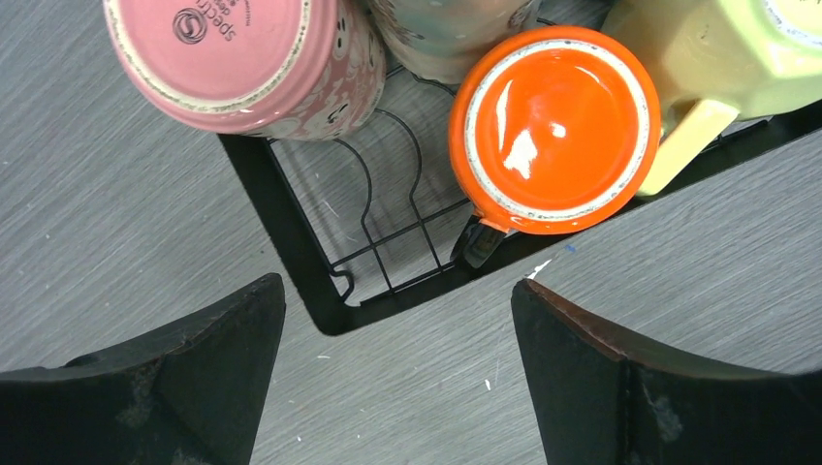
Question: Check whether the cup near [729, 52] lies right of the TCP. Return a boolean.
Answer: true

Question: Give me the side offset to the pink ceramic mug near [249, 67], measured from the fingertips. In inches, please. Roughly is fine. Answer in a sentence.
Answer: Laterally, the pink ceramic mug near [249, 67] lies away from the gripper tips by 2 in left.

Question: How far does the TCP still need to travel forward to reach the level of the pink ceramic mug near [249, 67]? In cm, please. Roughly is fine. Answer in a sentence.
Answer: Depth-wise, along the approach, the pink ceramic mug near [249, 67] lies in front of the fingers by 6 cm.

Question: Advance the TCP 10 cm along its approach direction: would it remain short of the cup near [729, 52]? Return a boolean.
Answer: false

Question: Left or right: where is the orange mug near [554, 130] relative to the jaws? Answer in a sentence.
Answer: In the photo, the orange mug near [554, 130] is found to the right of the gripper.

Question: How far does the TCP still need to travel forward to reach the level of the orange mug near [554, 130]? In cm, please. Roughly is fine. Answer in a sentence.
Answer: The fingertips would draw level with the orange mug near [554, 130] after a forward move of 5 cm.

